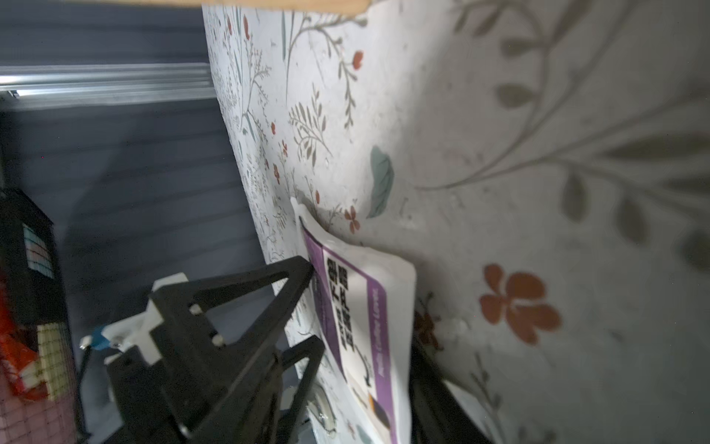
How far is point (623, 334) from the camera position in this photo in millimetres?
41

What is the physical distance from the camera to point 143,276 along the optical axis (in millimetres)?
432

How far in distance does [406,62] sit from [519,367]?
76 mm

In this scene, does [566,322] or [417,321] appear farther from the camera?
[417,321]

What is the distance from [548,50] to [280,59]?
0.148 meters

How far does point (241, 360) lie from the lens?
11.1 centimetres

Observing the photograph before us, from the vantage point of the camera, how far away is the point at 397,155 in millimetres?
79

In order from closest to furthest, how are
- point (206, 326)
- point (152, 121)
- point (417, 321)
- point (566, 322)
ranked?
point (566, 322) < point (417, 321) < point (206, 326) < point (152, 121)

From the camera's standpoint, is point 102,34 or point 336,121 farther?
point 102,34

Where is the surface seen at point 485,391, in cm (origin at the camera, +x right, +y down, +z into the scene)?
(3.9, 4.5, 6.9)

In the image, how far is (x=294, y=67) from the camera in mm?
136

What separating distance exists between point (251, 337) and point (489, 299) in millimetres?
105

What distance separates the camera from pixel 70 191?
42.5 cm

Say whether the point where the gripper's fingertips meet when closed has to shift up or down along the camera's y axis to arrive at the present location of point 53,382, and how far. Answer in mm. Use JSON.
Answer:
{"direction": "down", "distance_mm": 124}

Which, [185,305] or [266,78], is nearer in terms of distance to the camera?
[185,305]

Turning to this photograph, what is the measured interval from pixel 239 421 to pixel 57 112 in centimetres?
66.1

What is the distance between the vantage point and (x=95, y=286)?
0.407m

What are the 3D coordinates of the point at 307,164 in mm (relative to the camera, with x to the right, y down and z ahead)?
(-22, -30, 152)

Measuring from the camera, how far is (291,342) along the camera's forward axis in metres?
0.393

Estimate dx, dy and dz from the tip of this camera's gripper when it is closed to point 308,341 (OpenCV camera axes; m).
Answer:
(-0.031, 0.049, 0.121)

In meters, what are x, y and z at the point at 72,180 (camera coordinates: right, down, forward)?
(-0.469, -0.059, 0.429)

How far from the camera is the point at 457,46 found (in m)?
0.054

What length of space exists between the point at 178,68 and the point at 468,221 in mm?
669

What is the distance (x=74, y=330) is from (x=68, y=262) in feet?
0.330

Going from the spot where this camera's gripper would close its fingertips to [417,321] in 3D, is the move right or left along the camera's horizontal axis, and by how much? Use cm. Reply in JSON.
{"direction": "right", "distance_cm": 2.6}

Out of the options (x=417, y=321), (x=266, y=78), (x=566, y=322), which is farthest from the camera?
(x=266, y=78)

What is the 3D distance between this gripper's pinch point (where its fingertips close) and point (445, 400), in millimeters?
40
